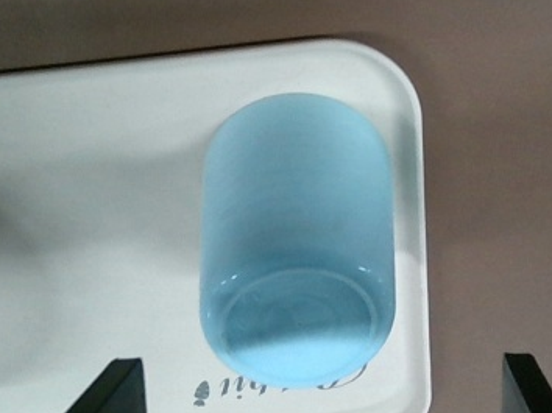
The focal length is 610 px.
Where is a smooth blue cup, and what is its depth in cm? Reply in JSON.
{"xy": [295, 237], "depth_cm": 16.4}
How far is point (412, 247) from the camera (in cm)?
26.8
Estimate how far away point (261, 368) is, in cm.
17.1
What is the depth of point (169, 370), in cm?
28.4
